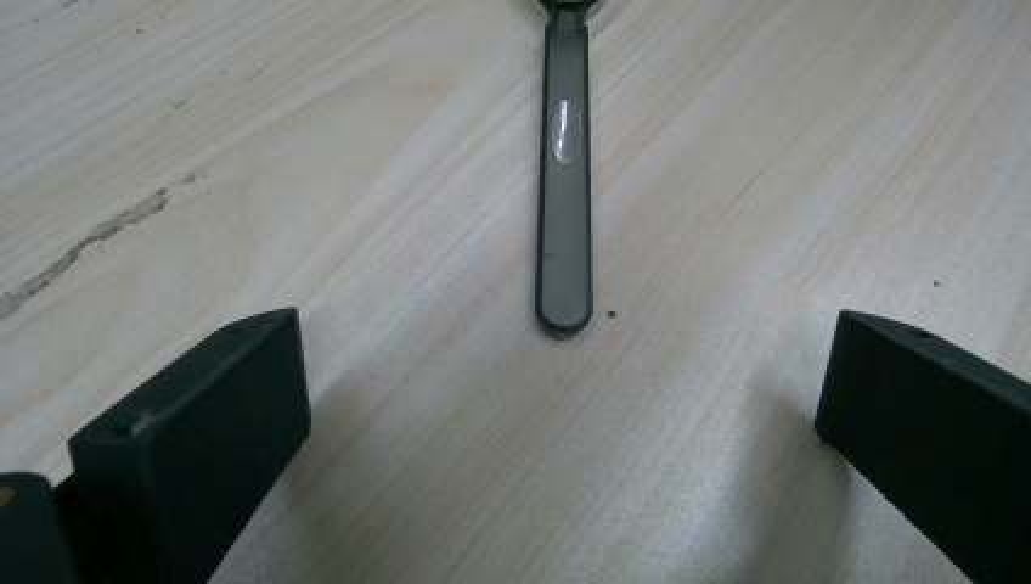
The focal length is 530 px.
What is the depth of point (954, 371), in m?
0.06
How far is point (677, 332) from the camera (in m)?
0.11
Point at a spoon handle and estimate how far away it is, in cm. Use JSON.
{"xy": [565, 183], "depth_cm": 11.8}
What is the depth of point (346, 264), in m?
0.11
